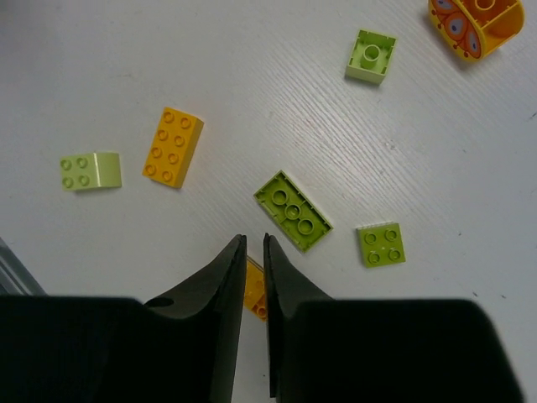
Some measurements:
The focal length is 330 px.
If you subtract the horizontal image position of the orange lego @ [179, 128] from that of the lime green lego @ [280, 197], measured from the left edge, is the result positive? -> yes
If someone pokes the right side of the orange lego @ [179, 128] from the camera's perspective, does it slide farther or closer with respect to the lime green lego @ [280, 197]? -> farther
